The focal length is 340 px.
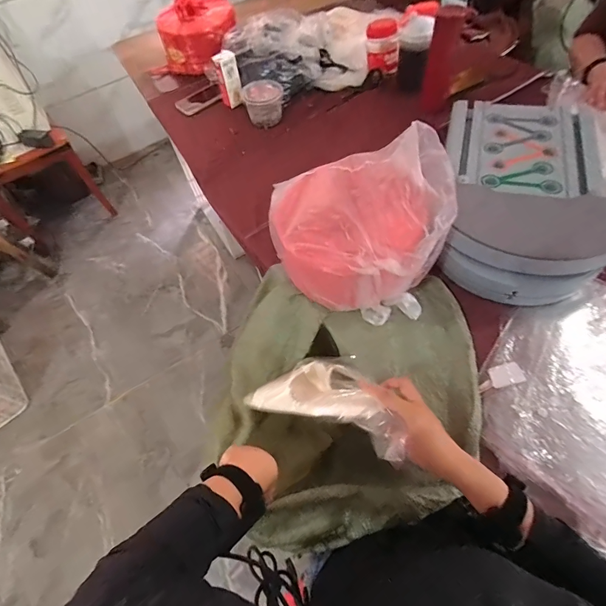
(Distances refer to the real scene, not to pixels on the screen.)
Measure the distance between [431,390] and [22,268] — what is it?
1748 millimetres

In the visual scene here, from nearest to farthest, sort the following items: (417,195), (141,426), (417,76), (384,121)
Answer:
1. (417,195)
2. (417,76)
3. (384,121)
4. (141,426)

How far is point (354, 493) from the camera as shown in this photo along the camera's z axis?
1.520 ft

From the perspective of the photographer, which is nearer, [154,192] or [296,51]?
[296,51]

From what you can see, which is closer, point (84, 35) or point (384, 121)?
point (384, 121)

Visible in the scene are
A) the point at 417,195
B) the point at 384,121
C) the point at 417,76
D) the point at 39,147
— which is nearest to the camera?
the point at 417,195

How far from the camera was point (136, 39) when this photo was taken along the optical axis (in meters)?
1.374

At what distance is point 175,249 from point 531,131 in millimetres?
1319

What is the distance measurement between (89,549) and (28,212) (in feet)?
4.776

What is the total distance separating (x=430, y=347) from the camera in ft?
1.929

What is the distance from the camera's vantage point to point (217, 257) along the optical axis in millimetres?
1487

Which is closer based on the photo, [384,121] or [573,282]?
[573,282]

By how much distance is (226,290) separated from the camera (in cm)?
140.4

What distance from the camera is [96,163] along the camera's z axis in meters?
1.642

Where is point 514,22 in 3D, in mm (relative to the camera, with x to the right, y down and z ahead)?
(778, -1030, 1278)

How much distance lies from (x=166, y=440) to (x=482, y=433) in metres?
0.992

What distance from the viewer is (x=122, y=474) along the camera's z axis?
1.076 meters

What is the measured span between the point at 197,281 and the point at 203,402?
0.498 meters

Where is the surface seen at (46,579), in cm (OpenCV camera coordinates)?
(-71.9, 77.6, 95.9)

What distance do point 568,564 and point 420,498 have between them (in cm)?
15.9

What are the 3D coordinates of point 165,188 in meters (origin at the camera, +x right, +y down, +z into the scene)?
(-0.683, -0.566, 1.724)

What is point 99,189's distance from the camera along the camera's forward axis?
1.600m

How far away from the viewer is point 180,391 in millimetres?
1225
